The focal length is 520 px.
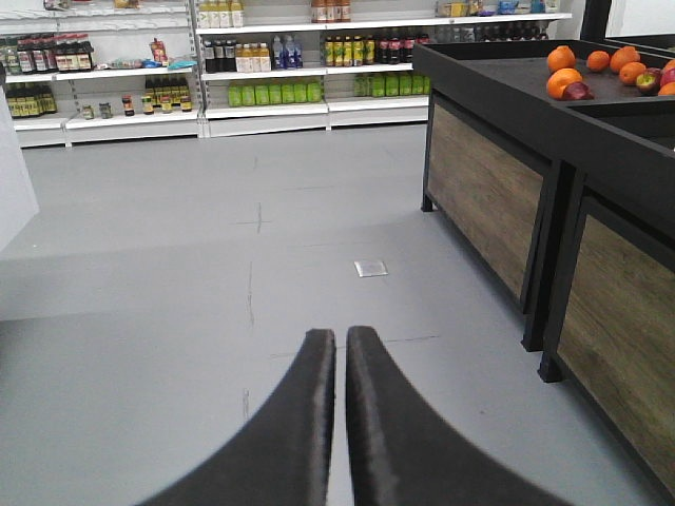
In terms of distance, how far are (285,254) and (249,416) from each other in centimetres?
90.4

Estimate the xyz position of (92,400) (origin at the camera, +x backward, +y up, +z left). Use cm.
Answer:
(-147.0, -45.8, 67.7)

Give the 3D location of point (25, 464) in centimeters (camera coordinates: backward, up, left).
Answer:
(-128.2, -55.7, 75.3)

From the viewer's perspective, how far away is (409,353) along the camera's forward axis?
159.0 cm

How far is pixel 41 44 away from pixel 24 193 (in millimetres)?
2470

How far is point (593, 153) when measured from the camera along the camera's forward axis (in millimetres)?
1061

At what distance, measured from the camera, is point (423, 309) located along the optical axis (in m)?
1.797

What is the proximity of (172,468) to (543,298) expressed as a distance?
106.6cm

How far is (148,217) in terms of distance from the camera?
8.501 feet

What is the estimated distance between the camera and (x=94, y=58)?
3.898 m

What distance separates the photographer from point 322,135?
12.616ft

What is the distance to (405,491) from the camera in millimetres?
60

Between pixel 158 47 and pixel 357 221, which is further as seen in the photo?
pixel 158 47

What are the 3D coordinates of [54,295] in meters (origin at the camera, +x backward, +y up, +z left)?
(-1.963, -0.222, 1.045)

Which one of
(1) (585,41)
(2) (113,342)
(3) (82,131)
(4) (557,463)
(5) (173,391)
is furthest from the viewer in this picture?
(3) (82,131)

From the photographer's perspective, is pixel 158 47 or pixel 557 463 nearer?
pixel 557 463

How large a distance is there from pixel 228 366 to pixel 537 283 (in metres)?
0.929

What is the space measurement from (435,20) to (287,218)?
217.0cm

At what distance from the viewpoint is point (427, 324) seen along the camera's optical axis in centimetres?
172.2

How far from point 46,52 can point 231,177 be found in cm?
177.9

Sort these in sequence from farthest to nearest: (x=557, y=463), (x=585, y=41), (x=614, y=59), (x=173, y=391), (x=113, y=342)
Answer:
(x=585, y=41)
(x=614, y=59)
(x=113, y=342)
(x=173, y=391)
(x=557, y=463)

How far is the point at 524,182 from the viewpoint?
1501mm
